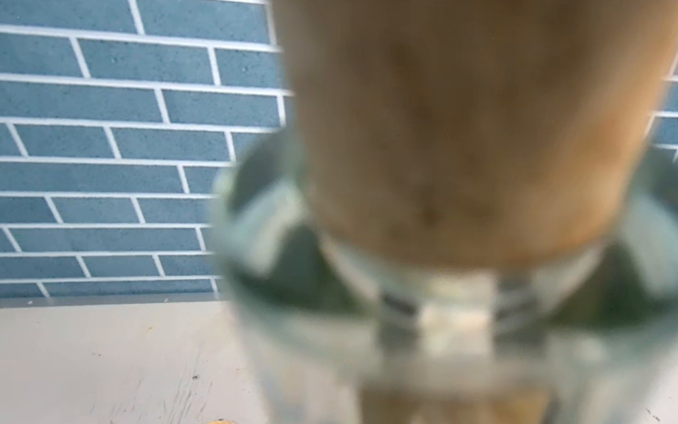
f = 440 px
1. Check: pixel (78, 421) nearer than 40 cm to camera? Answer yes or no.
no
2. Please report the distance between the lens and pixel (671, 79). Answer in cm.
50.4
3. What's the camera depth reading for pixel (231, 80) in cm?
52.5
4. Work out how far pixel (277, 69) is from the camera's viewpoint. Answer in cm.
51.7
5. Is pixel (219, 154) less than 30 cm out from the lens? Answer yes or no.
no
